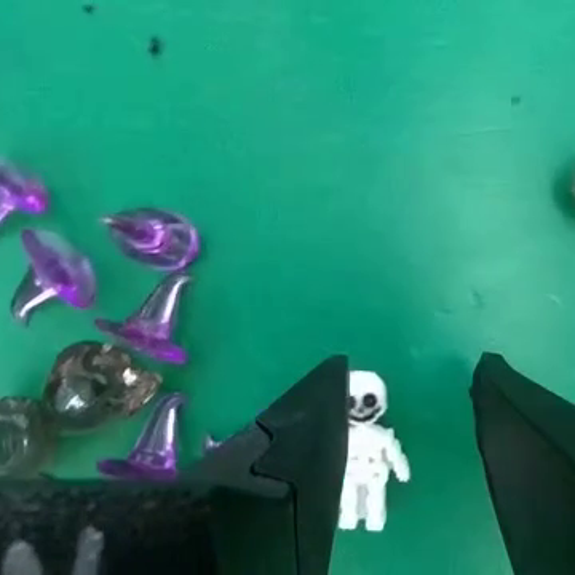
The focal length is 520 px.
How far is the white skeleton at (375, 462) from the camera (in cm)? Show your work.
Actual span: about 3.5 cm
Edges: (371, 531), (382, 378)
Apparent span = sqrt((382 - 371)^2 + (531 - 378)^2) = 153 px
Distance = focal length * actual span / apparent span = 520 * 3.5 / 153 = 11.9 cm
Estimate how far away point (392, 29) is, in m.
0.13
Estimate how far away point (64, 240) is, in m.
0.13
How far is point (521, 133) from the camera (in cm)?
12.8
